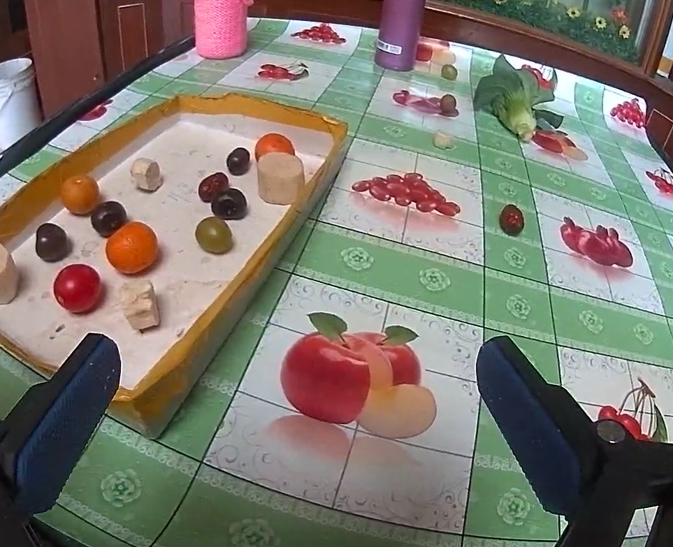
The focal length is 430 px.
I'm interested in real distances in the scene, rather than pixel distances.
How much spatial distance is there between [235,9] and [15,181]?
1.236 ft

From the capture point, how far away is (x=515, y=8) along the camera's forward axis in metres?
1.123

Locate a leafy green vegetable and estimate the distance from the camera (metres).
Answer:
(515, 97), 0.477 metres

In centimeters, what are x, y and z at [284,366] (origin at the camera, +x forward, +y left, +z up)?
(24.0, 2.9, -5.3)

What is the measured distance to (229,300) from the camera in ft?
0.680

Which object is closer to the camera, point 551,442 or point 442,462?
point 551,442

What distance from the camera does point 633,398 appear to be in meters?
0.245

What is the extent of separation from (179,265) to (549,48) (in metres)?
1.360

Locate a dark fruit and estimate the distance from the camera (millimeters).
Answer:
(511, 219), 341 millimeters

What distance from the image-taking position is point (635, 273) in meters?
0.339

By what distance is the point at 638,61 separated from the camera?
1109mm

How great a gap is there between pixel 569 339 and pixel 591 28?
1.377 m

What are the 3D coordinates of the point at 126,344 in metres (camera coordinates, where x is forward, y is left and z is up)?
(0.226, 0.120, -0.045)

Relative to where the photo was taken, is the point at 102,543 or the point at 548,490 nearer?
the point at 548,490

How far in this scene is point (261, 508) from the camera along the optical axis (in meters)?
0.183

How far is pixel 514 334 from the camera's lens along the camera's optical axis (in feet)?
0.910

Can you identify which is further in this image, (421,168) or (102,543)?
(421,168)

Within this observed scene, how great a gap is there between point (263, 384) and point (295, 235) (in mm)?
118

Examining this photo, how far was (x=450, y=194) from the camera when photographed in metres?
0.377

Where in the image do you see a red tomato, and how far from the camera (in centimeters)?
(76, 287), 22.2 centimeters
